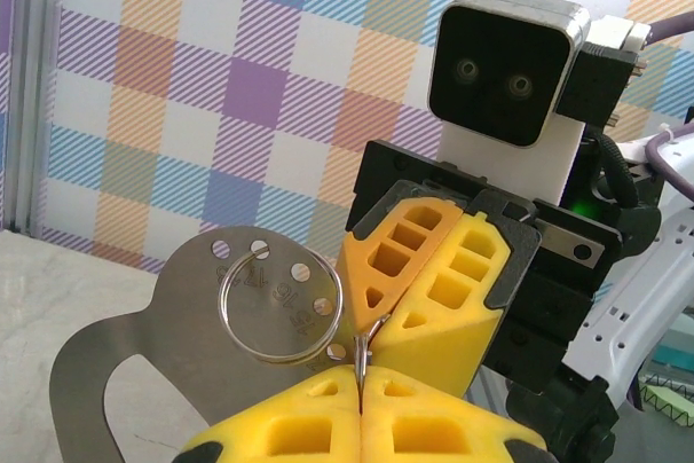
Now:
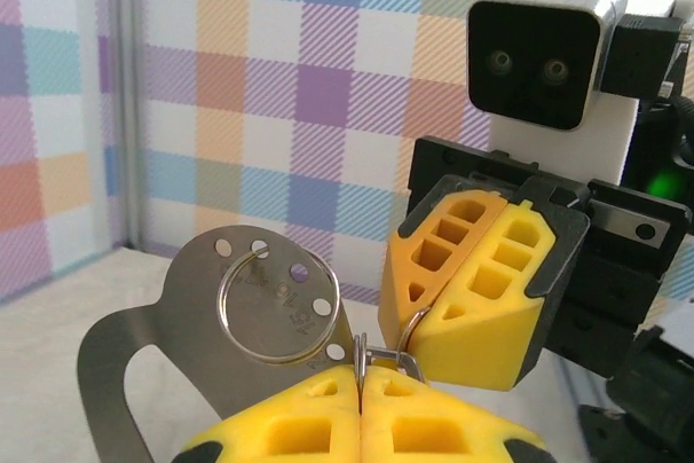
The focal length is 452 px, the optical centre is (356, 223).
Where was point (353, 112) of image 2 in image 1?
[284, 114]
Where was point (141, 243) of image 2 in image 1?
[28, 227]
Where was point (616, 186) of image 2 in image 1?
[556, 206]
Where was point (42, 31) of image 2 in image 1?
out of view
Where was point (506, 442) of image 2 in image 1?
on the gripper
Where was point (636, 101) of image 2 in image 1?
[583, 126]
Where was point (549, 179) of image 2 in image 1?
[500, 193]
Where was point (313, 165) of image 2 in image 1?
[237, 163]
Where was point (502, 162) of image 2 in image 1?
[453, 172]
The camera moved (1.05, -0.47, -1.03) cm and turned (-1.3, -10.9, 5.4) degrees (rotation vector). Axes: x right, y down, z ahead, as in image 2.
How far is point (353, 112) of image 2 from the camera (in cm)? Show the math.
Same point in image 1: (284, 114)
Lens distortion: small
Corrected for the turn = (284, 114) rotated by (1.3, 10.9, -5.4) degrees = (360, 108)
Shift in x = 360 - 353 = 7 px, too small to triangulate
Depth by eye ≈ 70.8 cm
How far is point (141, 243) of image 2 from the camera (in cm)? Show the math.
Same point in image 1: (28, 227)
Lens distortion: small
Corrected for the turn = (28, 227) rotated by (1.3, 10.9, -5.4) degrees = (146, 241)
Shift in x = 146 - 141 = 5 px, too small to triangulate
Depth by eye ≈ 84.3 cm
